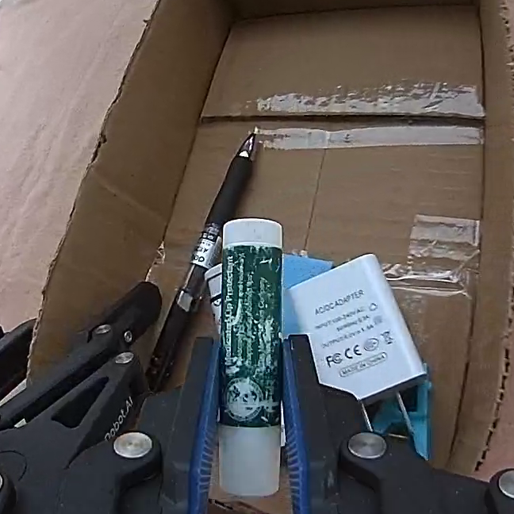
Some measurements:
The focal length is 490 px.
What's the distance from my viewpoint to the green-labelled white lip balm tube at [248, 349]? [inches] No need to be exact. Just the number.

4

